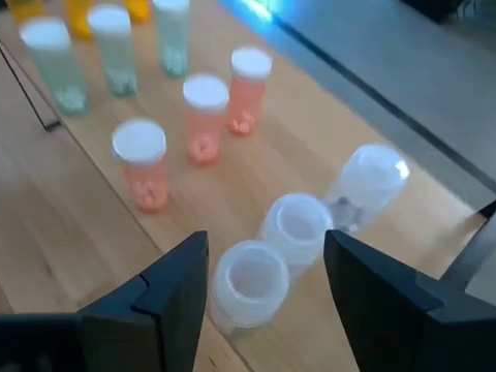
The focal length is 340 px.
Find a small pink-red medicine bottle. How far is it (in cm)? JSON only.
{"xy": [205, 88], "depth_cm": 19.5}
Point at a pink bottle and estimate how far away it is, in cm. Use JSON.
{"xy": [250, 60], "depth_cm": 21.3}
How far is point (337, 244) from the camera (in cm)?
9.5
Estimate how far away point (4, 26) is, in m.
0.504
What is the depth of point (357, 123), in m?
0.281
